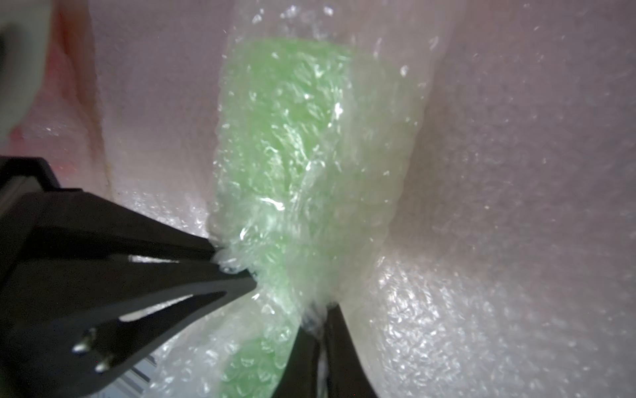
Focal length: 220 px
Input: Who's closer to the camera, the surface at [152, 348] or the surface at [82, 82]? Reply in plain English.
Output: Pretty sure it's the surface at [152, 348].
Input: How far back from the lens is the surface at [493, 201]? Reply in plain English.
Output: The camera is 4.9 in from the surface at [493, 201].
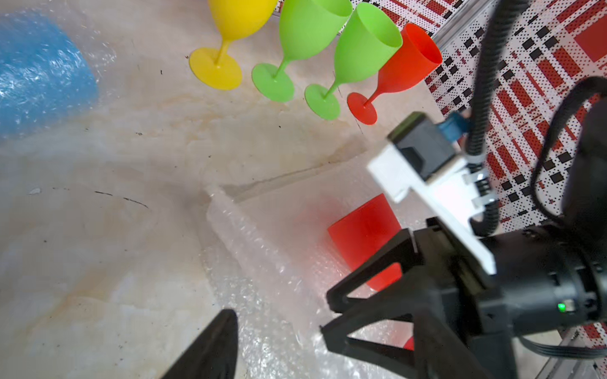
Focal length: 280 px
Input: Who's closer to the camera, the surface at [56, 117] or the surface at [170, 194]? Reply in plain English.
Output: Pretty sure it's the surface at [56, 117].
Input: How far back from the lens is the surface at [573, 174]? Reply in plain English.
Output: The camera is 5.7 in from the surface at [573, 174].
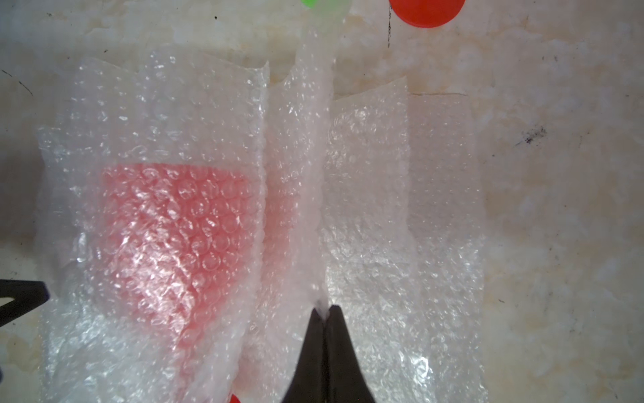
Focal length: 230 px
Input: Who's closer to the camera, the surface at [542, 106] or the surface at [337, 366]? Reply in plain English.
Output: Pretty sure it's the surface at [337, 366].
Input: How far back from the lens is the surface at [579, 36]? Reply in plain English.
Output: The camera is 8.5 in from the surface at [579, 36].
